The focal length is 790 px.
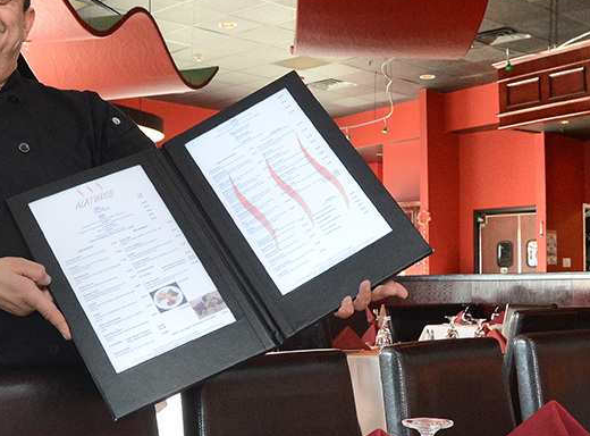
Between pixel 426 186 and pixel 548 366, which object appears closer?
pixel 548 366

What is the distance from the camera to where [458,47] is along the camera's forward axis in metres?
5.51

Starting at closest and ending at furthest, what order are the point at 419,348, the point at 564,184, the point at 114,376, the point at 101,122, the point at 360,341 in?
the point at 114,376
the point at 101,122
the point at 419,348
the point at 360,341
the point at 564,184

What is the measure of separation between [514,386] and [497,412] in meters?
1.86

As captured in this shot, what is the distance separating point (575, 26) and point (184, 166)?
7.96 metres

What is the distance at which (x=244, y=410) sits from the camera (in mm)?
1608

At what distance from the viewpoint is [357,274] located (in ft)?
3.97

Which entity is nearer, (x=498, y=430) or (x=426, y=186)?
(x=498, y=430)

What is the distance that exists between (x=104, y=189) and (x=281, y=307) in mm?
326

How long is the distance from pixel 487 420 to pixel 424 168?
30.0ft

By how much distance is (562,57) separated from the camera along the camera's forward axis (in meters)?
8.18

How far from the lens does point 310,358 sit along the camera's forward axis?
5.78 feet

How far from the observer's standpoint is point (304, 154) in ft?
4.22

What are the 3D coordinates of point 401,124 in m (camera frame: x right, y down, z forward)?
(1.55, -1.36, 11.77)

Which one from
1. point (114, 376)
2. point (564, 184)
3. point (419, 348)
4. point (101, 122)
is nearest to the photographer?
point (114, 376)

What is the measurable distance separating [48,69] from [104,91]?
0.56 m

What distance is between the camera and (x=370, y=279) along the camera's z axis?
120cm

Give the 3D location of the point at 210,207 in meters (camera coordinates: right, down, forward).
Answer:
(-0.13, -0.02, 1.23)

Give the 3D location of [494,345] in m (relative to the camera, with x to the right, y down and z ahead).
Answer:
(0.53, 0.34, 2.10)

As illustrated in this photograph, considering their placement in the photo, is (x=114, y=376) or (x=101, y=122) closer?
(x=114, y=376)

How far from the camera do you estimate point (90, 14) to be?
788 cm

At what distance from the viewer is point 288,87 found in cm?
133

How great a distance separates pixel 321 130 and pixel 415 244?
0.25 m
